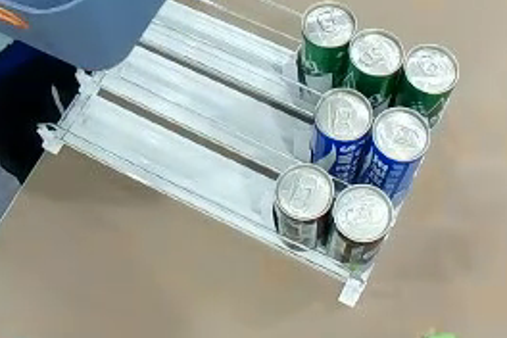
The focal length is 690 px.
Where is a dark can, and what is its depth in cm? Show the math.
Position in the image: (302, 189)
Endpoints: (275, 199), (328, 210)
Span in the image = sqrt((328 - 275)^2 + (210 - 199)^2) = 54 px
Physical span: about 4.6 cm
Distance from the camera = focal length * physical span / span in the image = 690 * 4.6 / 54 = 58.8 cm
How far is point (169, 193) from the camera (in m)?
0.723
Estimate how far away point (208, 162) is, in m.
0.735
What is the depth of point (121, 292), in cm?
69.0
